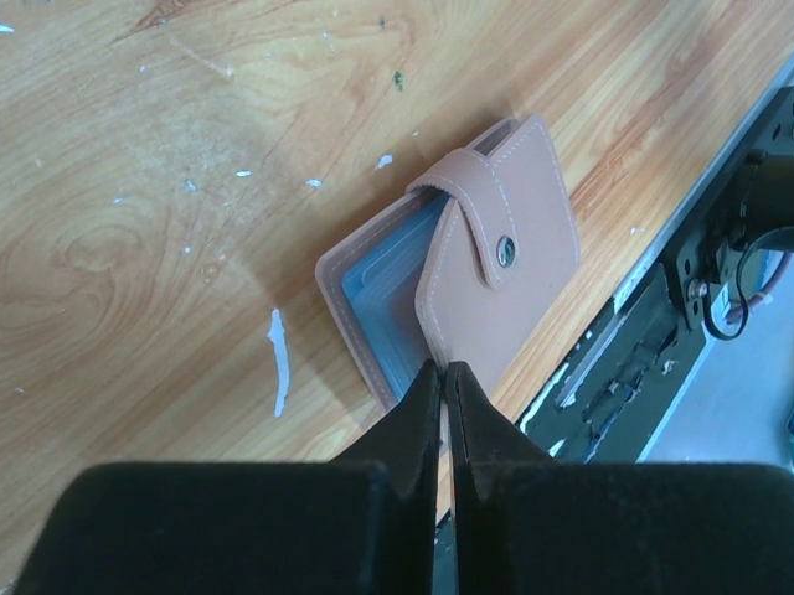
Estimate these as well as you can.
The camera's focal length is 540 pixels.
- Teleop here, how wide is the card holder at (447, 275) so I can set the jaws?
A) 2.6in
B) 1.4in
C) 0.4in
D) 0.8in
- A
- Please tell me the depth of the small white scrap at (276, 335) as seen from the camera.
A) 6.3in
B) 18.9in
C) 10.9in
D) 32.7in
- A
